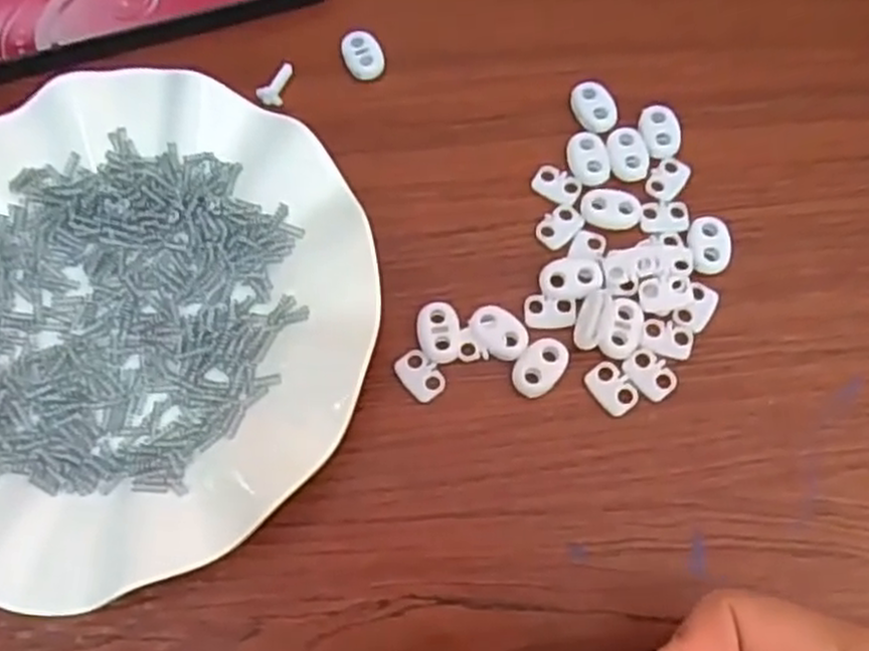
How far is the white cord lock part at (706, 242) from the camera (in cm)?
29.5
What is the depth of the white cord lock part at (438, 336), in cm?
28.5
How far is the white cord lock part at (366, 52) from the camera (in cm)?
33.0
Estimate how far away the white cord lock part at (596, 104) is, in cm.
31.7
